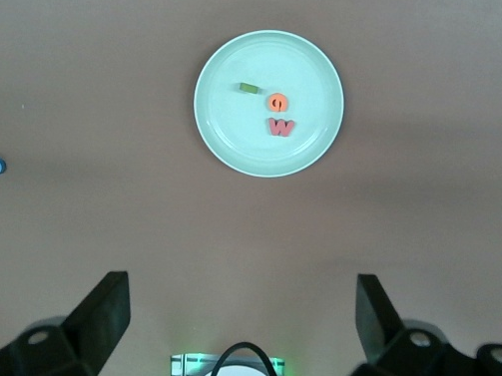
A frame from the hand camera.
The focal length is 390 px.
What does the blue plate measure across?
19.8 cm
